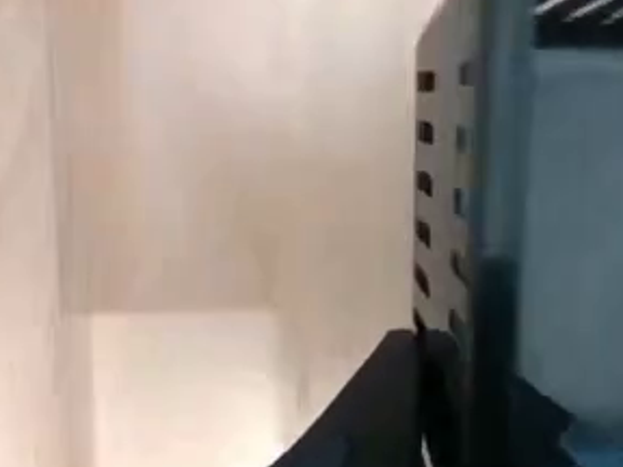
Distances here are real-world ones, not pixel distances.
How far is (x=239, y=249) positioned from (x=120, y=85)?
42 mm

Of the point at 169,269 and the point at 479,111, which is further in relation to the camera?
the point at 169,269

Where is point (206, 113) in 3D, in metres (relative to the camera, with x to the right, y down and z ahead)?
(-0.022, -0.025, 0.148)

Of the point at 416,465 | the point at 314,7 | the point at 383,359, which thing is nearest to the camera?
the point at 416,465

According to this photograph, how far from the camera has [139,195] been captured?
0.492 feet

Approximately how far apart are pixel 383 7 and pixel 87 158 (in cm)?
6.9

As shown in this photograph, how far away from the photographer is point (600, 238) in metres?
0.152

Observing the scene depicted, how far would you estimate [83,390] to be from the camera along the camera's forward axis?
0.154m

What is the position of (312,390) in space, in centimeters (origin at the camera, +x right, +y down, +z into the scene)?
(0.1, 3.5, 15.5)

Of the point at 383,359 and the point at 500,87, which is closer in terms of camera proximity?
the point at 500,87

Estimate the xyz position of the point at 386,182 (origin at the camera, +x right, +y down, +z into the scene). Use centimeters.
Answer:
(1.6, -1.1, 15.0)

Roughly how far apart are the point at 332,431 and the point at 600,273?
10.4cm

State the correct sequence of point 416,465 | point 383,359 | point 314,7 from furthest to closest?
1. point 314,7
2. point 383,359
3. point 416,465

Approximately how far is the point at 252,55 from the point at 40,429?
0.092 m

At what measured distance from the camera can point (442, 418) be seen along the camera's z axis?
0.285ft

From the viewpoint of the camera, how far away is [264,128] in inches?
5.86

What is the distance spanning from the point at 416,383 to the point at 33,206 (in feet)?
0.325

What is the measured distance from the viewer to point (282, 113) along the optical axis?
149 millimetres

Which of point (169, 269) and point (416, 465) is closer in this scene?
point (416, 465)

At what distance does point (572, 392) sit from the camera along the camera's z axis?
15.4cm

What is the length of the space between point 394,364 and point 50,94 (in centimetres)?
9.7

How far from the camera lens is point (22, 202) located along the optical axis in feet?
0.491

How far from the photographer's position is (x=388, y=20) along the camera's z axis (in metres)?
0.147
